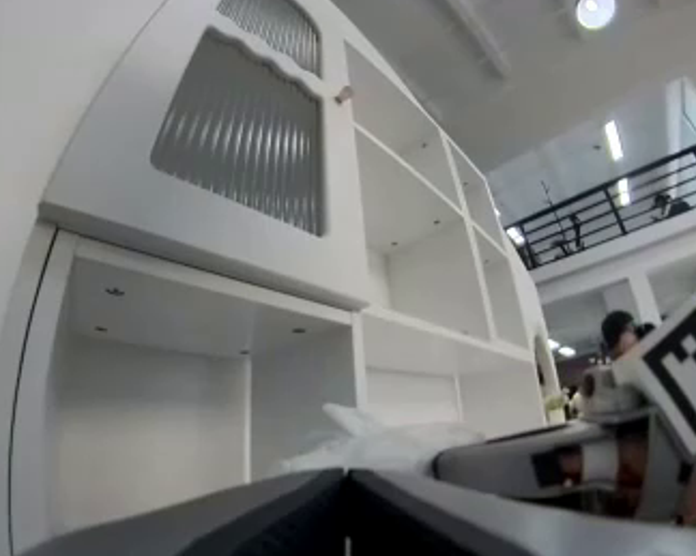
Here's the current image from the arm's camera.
Input: Is the spot at [576, 149] in excess of 6.2m from the lens? (Y/N)
Output: N
Input: Pick the farther one: the spot at [624, 267] or the spot at [495, 213].
Output: The spot at [624, 267]
Input: Give the 3D distance separating the spot at [495, 213] and the spot at [61, 406].
Output: 1.14m
